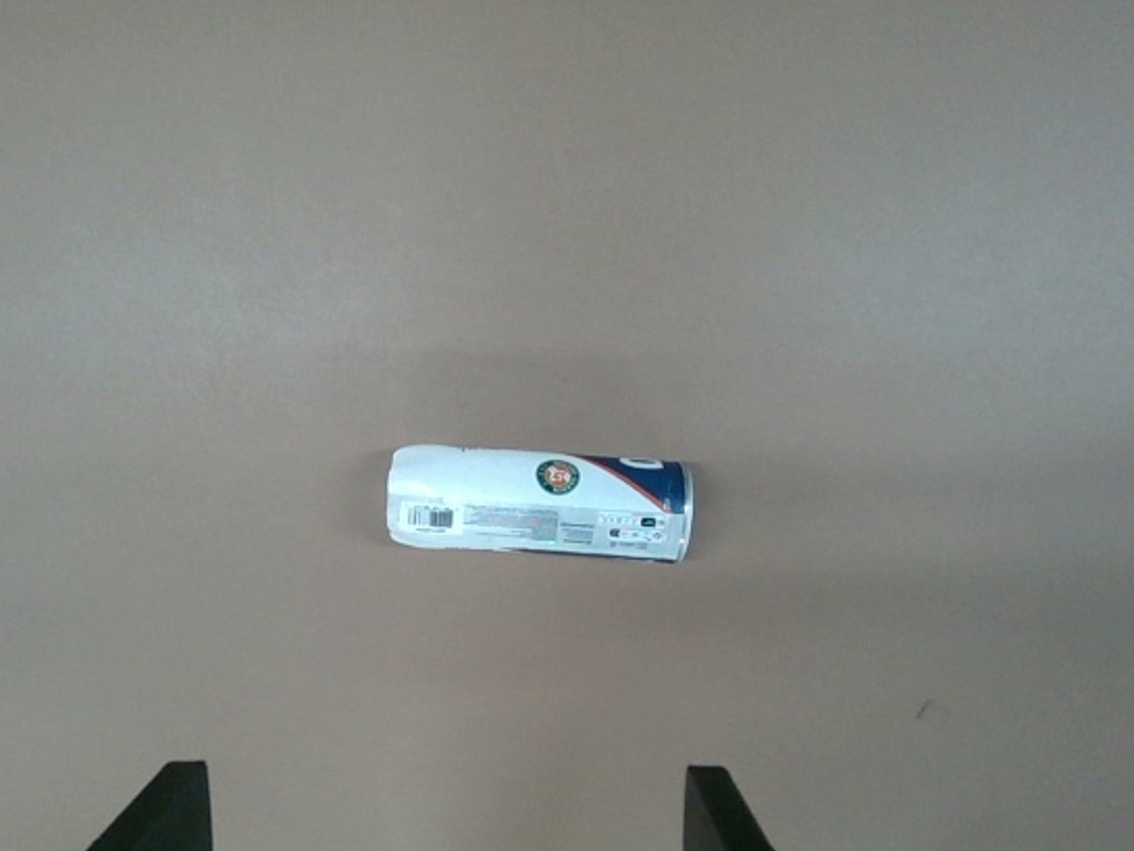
length (the can): 21.1 centimetres
the can aperture needed: 6.9 centimetres
